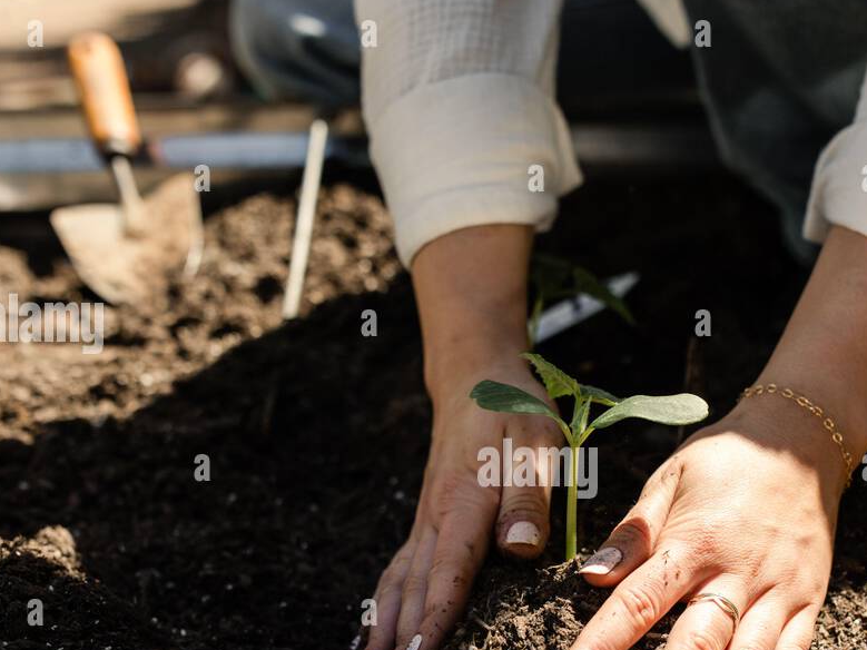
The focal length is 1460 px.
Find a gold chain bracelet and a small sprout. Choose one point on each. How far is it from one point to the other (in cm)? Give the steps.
Gold chain bracelet: pixel (816, 413), depth ~ 74.4 cm
Small sprout: pixel (584, 416), depth ~ 72.1 cm
Difference in the image plane ~ 11.9 cm
Depth difference = 74.4 - 72.1 = 2.3 cm
Distance = sqrt(difference in the image plane**2 + depth difference**2) = sqrt(11.9**2 + 2.3**2) = 12.1 cm
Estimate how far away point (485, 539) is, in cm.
74.9
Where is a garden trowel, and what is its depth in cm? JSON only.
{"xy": [131, 223], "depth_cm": 112.7}
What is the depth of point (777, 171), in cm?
103.1
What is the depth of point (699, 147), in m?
1.140
